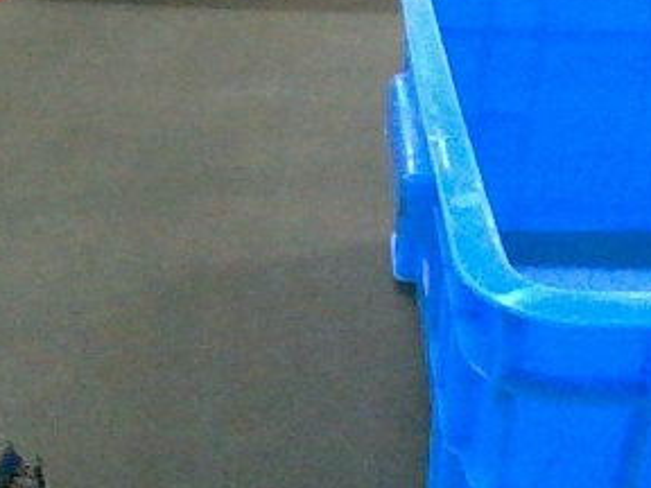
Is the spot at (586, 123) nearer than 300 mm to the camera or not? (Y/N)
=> N.
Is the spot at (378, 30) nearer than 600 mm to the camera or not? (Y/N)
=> N.
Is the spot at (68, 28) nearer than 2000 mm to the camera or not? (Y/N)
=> Y.
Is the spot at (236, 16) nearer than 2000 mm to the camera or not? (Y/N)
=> Y.
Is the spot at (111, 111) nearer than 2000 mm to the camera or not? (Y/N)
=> Y.
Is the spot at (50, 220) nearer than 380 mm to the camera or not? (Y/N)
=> N.
